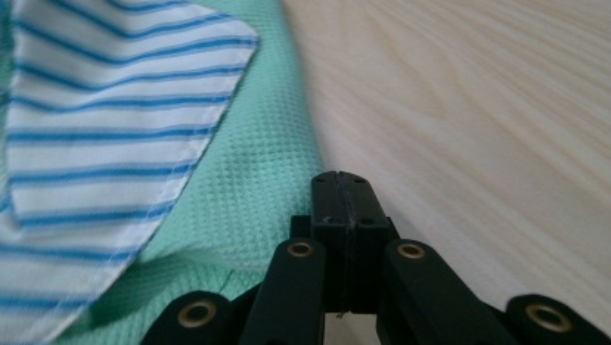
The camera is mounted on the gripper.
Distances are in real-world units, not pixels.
how far between the point at (9,84) and the point at (586,16)
A rough figure will do. 27 cm
how far away is the point at (580,67) from the camera in this shot
A rough figure will do. 14 cm
What's the as-the-crow-flies distance from the point at (580,67) to the point at (135,285)? A rough figure will do. 19 cm
How far from the camera would you say the point at (9,84) is? A rough figure will do. 15 cm
Give the depth of the point at (135,285) relative to the camera. A rough figure will do. 9 cm
